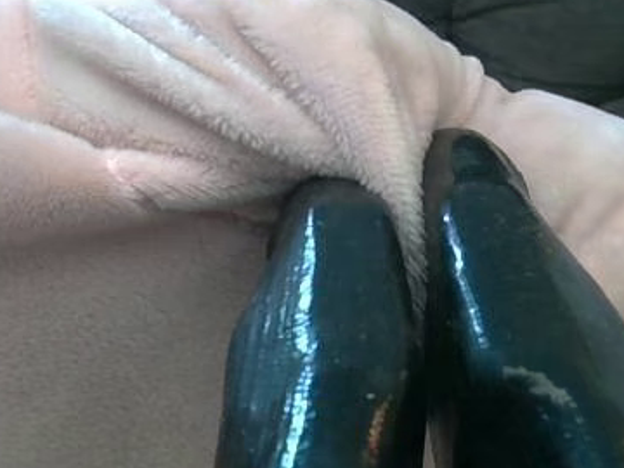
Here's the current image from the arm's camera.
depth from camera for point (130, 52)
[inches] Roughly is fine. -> Approx. 3 in
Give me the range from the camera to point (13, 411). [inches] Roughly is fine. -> Approx. 4 in
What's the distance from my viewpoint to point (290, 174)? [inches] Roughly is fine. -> Approx. 3 in
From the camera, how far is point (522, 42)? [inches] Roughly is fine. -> Approx. 24 in
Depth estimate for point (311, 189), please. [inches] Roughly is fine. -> Approx. 3 in
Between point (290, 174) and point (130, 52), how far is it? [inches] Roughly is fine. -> Approx. 1 in
